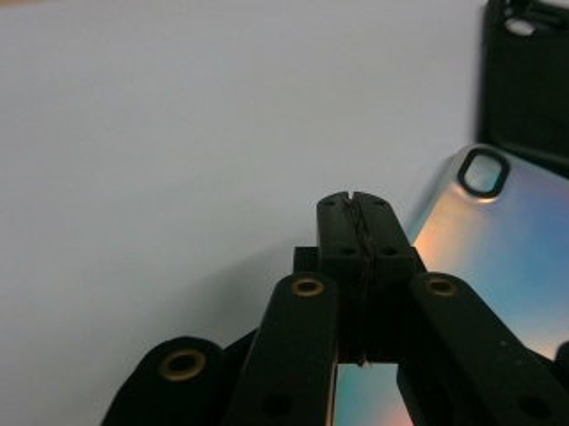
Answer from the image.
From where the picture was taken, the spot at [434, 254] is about 14.8 cm away.
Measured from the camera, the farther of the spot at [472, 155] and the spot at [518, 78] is the spot at [518, 78].
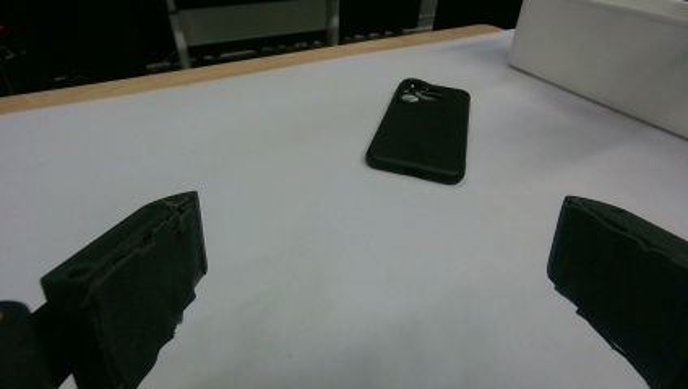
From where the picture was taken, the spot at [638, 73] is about 34.4 cm away.
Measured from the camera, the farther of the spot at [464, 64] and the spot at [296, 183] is the spot at [464, 64].
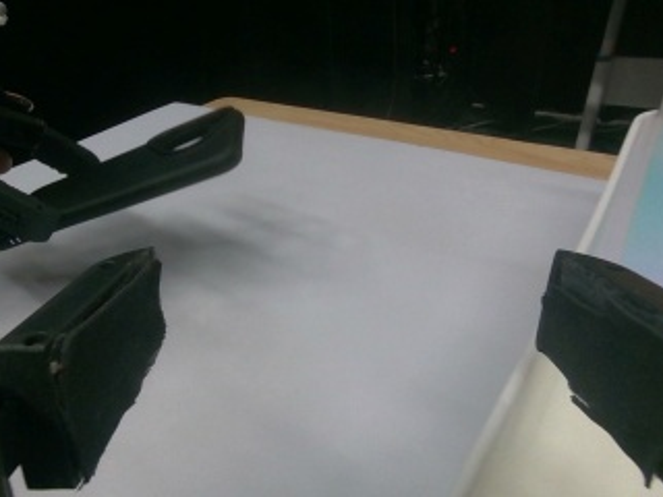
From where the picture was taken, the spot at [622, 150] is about 21.3 cm away.
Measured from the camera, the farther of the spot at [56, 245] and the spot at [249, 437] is the spot at [56, 245].
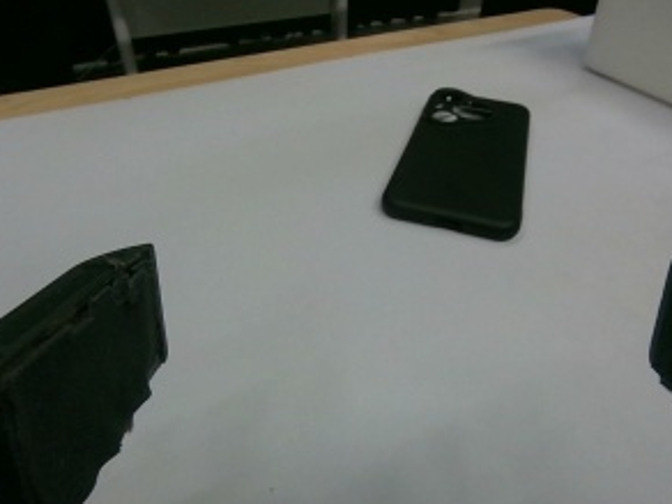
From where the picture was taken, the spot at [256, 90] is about 39.9 cm away.
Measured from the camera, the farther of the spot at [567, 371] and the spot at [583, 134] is the spot at [583, 134].
